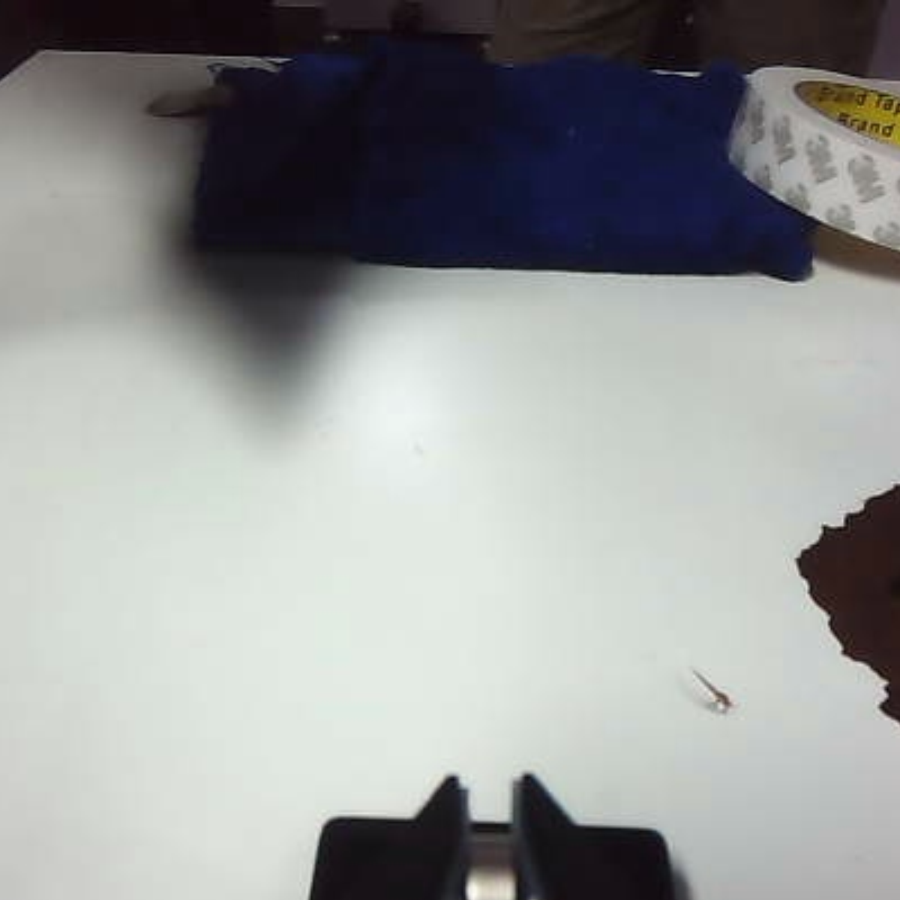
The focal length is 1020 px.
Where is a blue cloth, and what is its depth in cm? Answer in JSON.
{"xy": [417, 156], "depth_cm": 37.5}
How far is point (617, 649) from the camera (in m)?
0.198
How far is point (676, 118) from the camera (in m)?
0.404
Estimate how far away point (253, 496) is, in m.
0.234
